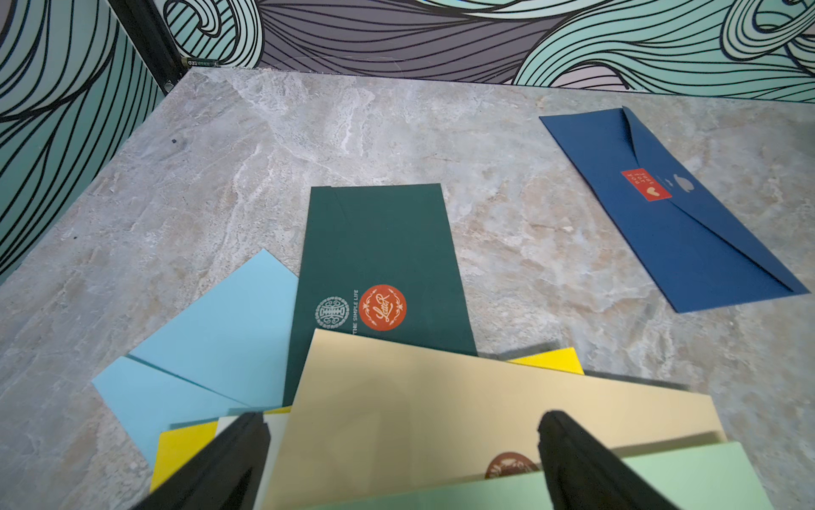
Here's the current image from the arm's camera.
1. Please say which is farther from the gripper's fingertips: the dark green envelope @ (377,230) or the blue envelope @ (709,264).
the blue envelope
2. Which is positioned farther from the gripper's fingertips, the cream envelope @ (406,418) or the round orange seal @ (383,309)?
the round orange seal
